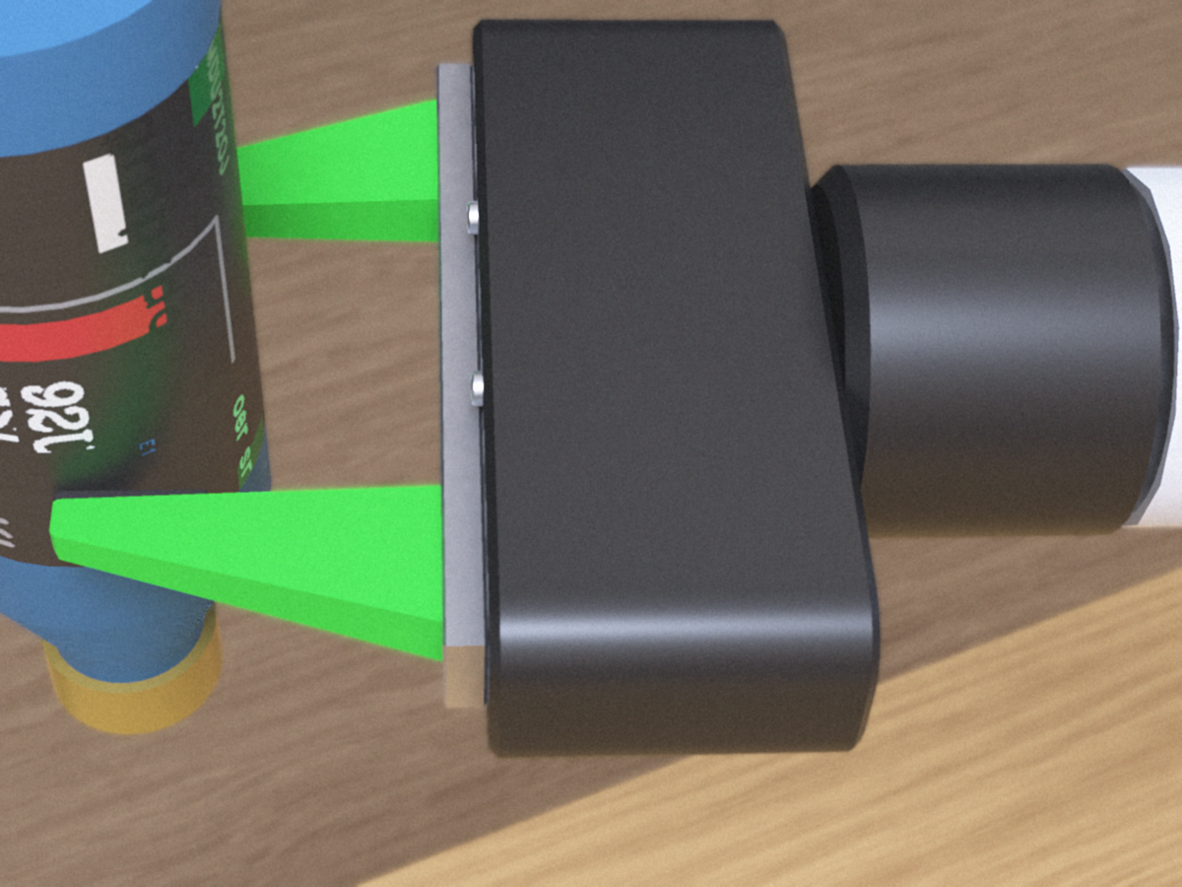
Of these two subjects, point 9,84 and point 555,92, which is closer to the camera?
point 9,84

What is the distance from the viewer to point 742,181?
1.089 ft

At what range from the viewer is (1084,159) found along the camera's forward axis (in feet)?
6.73

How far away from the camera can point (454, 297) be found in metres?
0.33

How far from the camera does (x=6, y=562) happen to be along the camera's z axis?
1.053 feet

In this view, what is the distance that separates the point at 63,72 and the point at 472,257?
92 mm

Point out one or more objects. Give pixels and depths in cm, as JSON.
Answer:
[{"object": "bottle", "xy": [120, 330], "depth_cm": 28.5}]

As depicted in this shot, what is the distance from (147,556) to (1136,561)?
4.891 ft

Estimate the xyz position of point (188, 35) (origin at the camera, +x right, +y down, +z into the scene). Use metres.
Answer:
(-0.049, -0.049, 0.264)

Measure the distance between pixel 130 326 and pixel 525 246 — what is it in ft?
0.21

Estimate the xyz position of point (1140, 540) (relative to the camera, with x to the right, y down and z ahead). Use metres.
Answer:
(0.432, 0.076, 1.721)

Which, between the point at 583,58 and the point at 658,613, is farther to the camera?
the point at 583,58

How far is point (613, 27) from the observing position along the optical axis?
35.4cm

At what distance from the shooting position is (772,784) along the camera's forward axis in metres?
0.68

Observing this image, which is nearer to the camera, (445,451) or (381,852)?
(445,451)

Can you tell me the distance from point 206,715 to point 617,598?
1.32m

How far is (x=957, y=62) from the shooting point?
214.7 centimetres

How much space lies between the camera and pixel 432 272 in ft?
6.24
